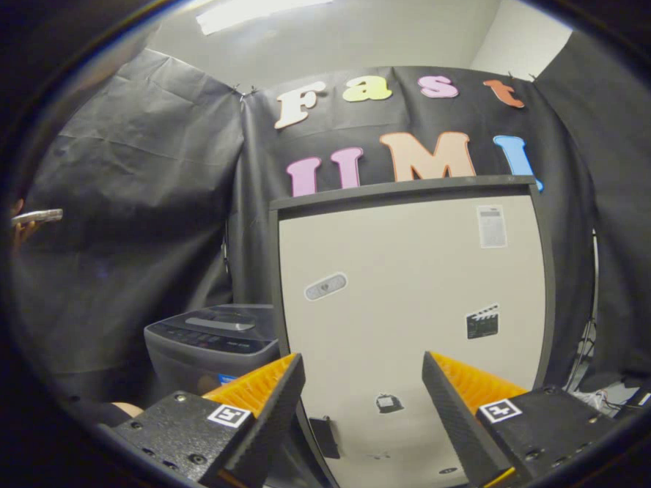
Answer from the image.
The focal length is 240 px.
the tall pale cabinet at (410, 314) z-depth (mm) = 226
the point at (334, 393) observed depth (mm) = 234
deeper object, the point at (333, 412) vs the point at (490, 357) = point at (333, 412)
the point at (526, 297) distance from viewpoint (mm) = 187
